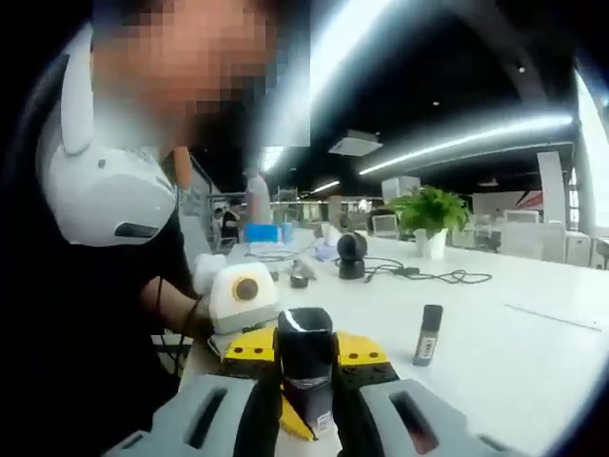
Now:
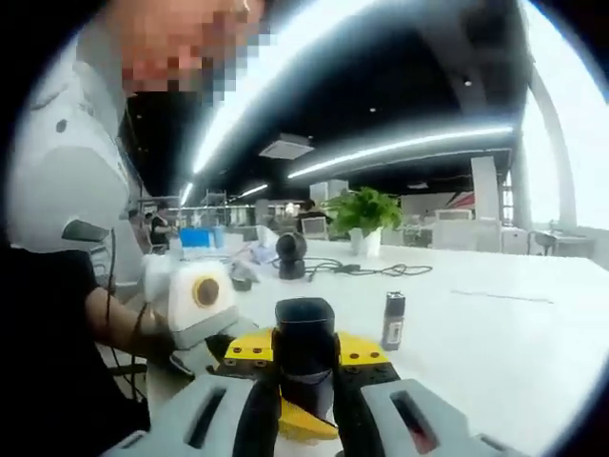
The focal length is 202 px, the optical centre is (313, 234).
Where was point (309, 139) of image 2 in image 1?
[377, 135]
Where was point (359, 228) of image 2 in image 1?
[423, 229]
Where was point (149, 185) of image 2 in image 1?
[219, 182]
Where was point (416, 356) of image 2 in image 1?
[443, 375]
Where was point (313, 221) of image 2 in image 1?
[384, 218]
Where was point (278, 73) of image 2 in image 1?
[335, 71]
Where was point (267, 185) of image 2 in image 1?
[339, 181]
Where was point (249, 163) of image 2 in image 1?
[319, 160]
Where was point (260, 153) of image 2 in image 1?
[329, 150]
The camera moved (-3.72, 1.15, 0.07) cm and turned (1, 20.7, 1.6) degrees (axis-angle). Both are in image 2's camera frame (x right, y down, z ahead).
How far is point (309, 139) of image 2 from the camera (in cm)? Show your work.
Same point in image 1: (377, 135)
Lens distortion: too large to triangulate
Depth ≈ 375.6 cm
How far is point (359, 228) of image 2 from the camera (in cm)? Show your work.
Same point in image 1: (423, 229)
Lens distortion: too large to triangulate
Depth ≈ 87.0 cm
